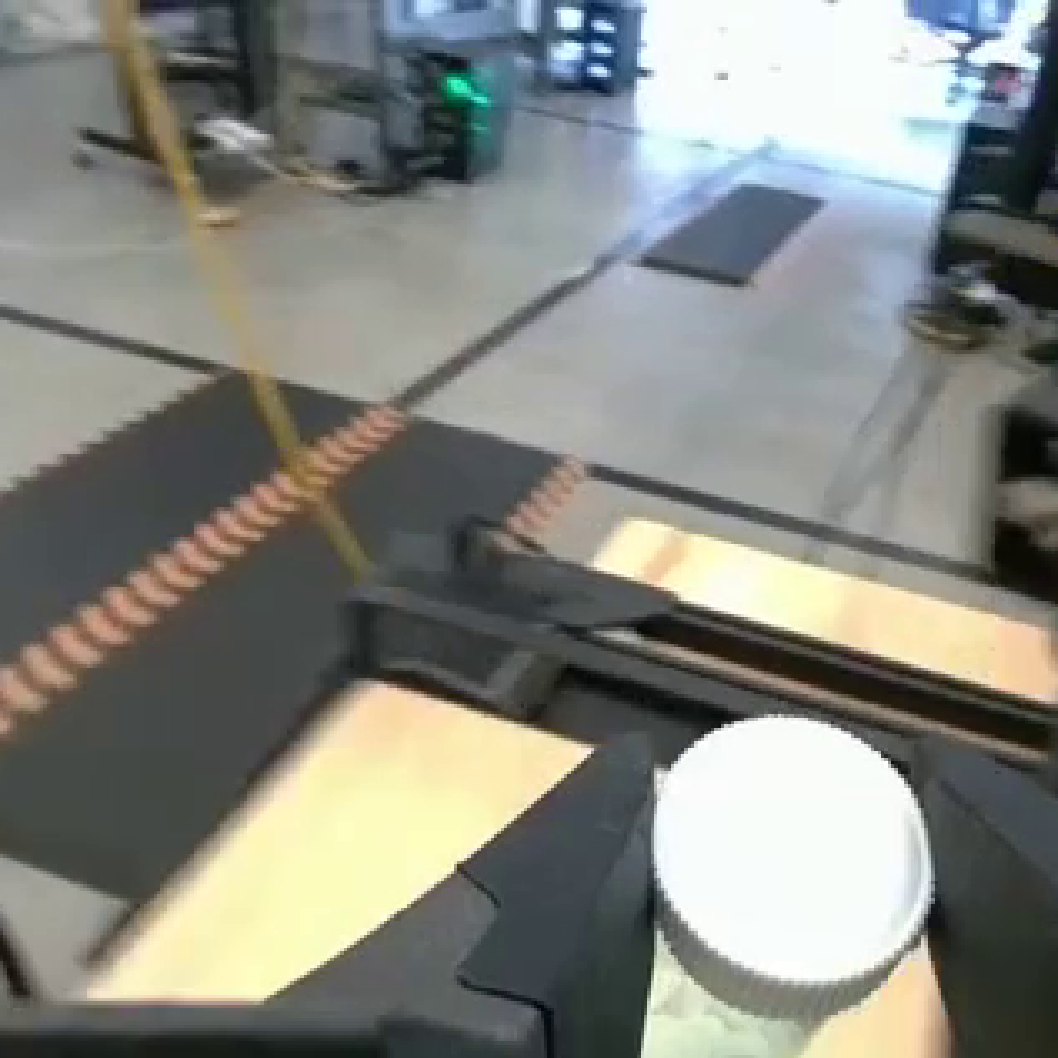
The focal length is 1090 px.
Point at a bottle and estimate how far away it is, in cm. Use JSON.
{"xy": [789, 829], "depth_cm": 9.7}
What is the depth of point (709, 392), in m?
3.017
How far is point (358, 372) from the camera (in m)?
2.838
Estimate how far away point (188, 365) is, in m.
2.745
